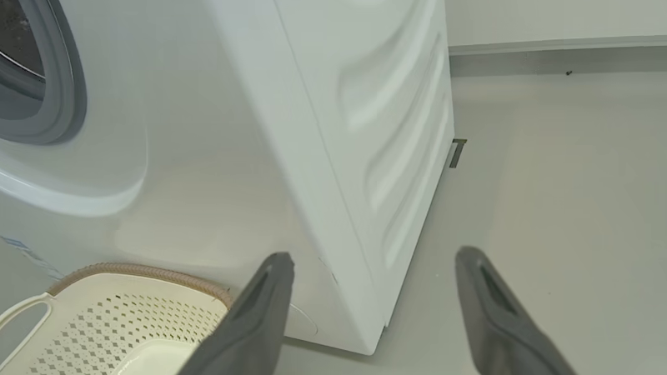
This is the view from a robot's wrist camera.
depth of the point at column 468, row 71
No need to be exact. Around 909 mm.
Which is nearest the camera out of the point at column 201, row 245 and the point at column 31, row 355? The point at column 201, row 245.
distance from camera to the point at column 314, row 299? No need to be exact. Around 392 mm.
More than 1000 mm between the camera and the point at column 626, row 137? No.
Is the point at column 422, row 317 less than 1000 mm from the camera? Yes.
